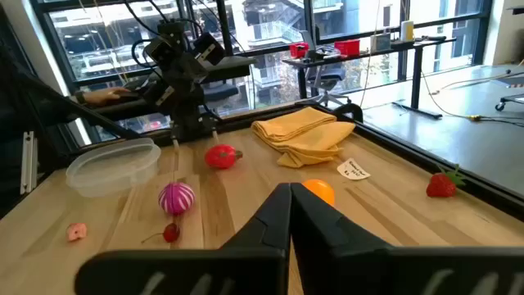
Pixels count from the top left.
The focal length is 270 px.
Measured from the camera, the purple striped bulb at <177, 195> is 414 millimeters away.
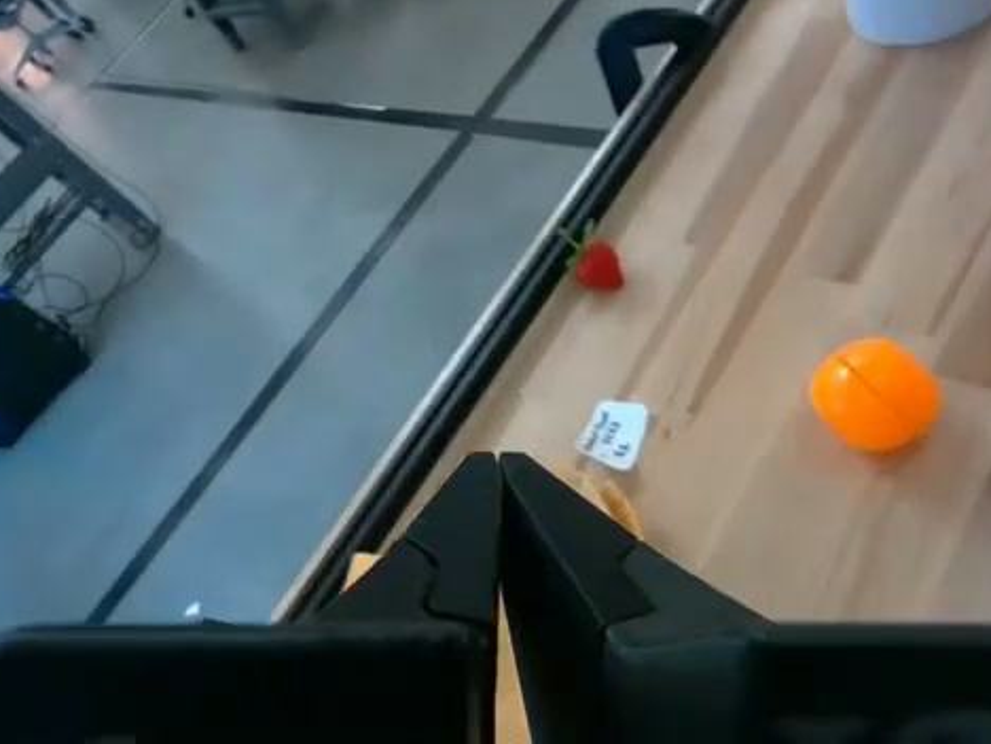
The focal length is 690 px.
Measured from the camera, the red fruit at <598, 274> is 469 millimeters away.
